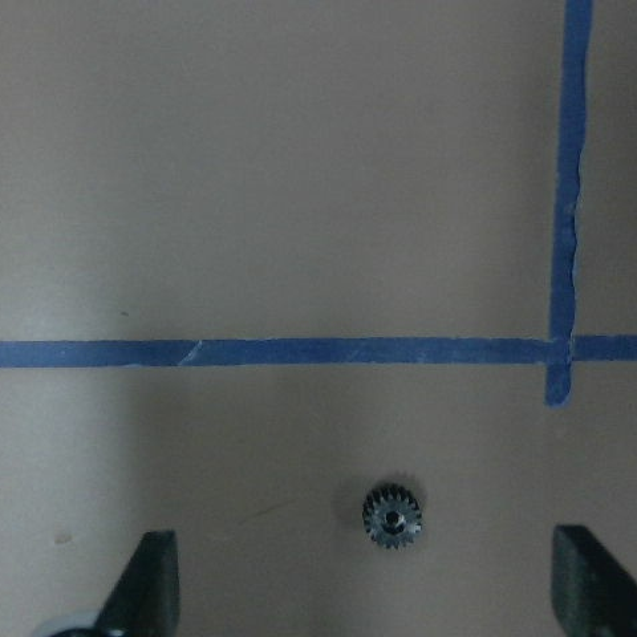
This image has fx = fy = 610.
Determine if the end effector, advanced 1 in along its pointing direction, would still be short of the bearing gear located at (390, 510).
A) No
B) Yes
B)
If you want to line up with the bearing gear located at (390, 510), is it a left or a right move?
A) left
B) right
B)
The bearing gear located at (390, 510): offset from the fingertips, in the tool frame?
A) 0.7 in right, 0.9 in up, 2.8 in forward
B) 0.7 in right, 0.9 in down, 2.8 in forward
B)
